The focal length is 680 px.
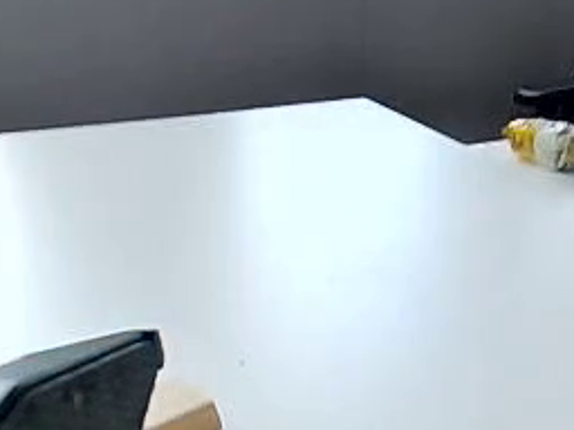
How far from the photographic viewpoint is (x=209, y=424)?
35.7cm

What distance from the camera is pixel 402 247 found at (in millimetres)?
559

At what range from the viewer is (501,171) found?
0.726 m

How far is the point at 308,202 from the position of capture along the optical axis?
0.650m

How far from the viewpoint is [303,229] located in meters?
0.596

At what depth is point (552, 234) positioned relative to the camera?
575 mm
